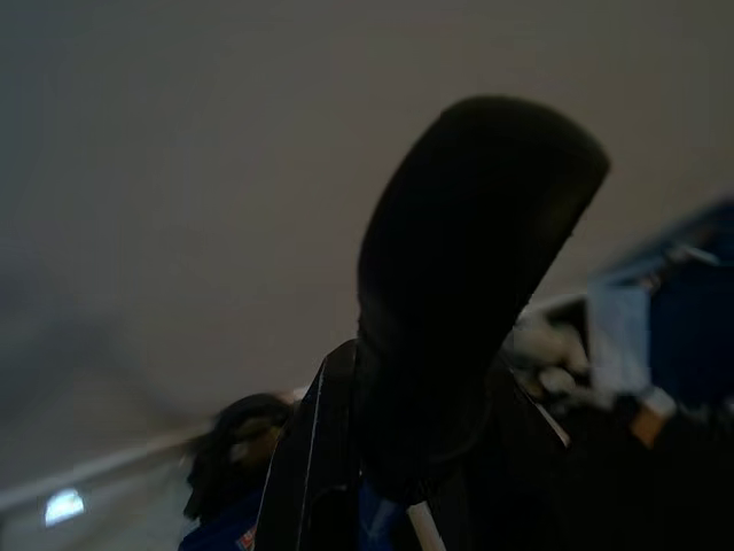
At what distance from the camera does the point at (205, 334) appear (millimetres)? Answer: 377mm
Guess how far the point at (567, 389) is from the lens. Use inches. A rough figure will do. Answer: 28in
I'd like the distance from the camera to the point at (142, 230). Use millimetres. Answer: 258mm
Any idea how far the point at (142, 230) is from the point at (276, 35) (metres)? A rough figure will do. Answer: 0.13m
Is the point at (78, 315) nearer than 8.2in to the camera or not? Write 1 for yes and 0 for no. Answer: 0
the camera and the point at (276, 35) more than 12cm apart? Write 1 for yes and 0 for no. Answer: 1
